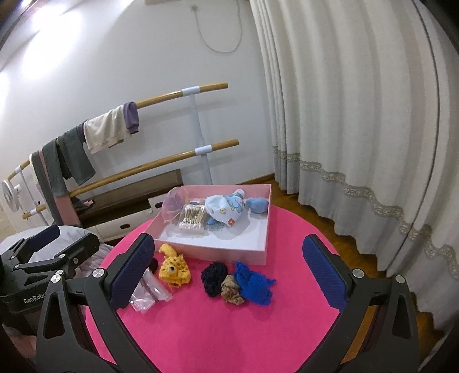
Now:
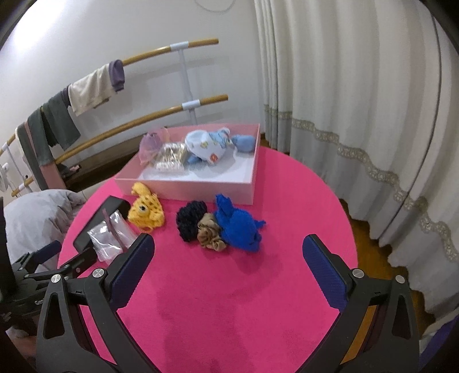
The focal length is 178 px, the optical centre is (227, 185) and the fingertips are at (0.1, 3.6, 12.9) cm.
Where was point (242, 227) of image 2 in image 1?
[257, 288]
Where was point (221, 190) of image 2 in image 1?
[239, 255]
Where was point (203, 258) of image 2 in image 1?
[225, 310]
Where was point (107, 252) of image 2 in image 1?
[141, 303]
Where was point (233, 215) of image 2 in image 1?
[250, 279]
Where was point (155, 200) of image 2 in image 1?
[182, 260]
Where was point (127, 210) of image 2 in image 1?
[155, 267]
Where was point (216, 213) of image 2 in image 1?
[236, 276]
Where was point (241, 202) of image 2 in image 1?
[256, 264]
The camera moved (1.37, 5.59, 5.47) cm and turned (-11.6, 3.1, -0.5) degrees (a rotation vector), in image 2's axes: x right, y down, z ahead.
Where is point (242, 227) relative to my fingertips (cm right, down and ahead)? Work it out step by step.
In image 1: (257, 288)
Lens distortion: too large to triangulate
Depth ≈ 20.8 cm
Right of the camera = (x - centre x) * depth / focal length = (242 - 227) * 20.8 / 178 = 1.8 cm
Down from the camera = (y - centre y) * depth / focal length = (227 - 185) * 20.8 / 178 = 4.9 cm
From the fingertips = (right, down, depth) - fingertips = (1.8, 4.9, 20.8) - (0.1, 3.6, 12.9) = (1.7, 1.3, 7.9) cm
Between the fingers? no
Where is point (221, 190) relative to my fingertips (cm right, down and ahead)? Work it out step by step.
In image 1: (239, 255)
Lens distortion: too large to triangulate
Depth ≈ 27.2 cm
Right of the camera = (x - centre x) * depth / focal length = (221 - 227) * 27.2 / 178 = -0.9 cm
Down from the camera = (y - centre y) * depth / focal length = (190 - 185) * 27.2 / 178 = 0.8 cm
From the fingertips = (right, down, depth) - fingertips = (-0.9, 0.8, 27.2) - (0.1, 3.6, 12.9) = (-1.0, -2.8, 14.3) cm
Between the fingers? no
